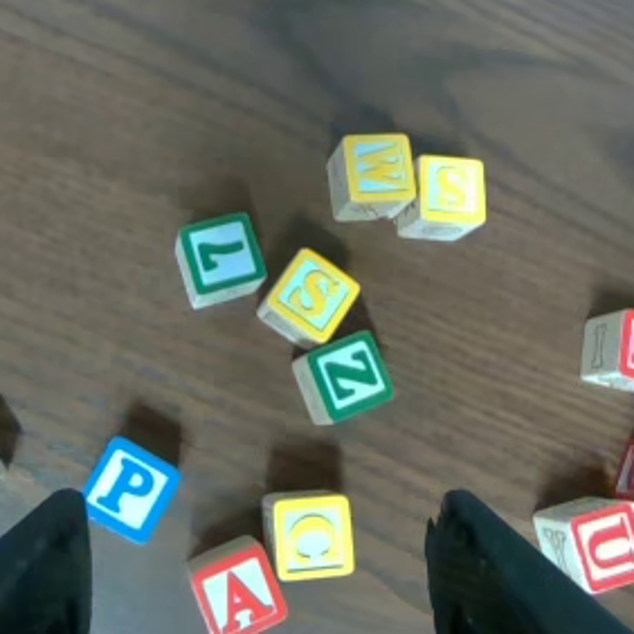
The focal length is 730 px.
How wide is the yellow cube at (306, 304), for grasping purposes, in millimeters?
29 mm
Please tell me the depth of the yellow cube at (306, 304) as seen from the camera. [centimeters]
The yellow cube at (306, 304) sits about 30.0 cm away.
